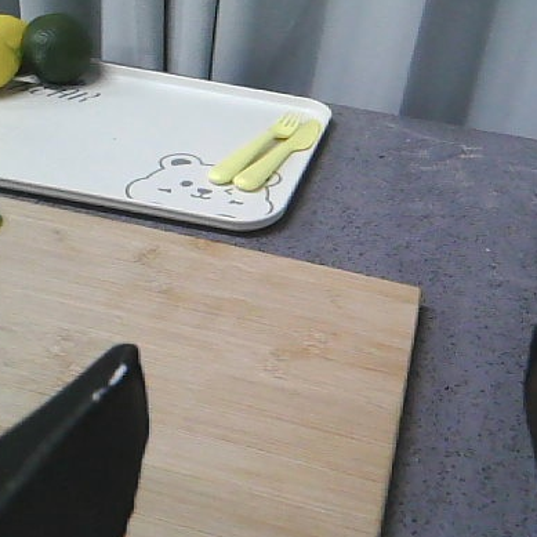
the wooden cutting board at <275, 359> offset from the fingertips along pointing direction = 20.8 centimeters
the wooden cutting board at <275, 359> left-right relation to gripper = Left
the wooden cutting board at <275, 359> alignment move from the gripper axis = Left: 3.3 centimeters; down: 13.4 centimeters
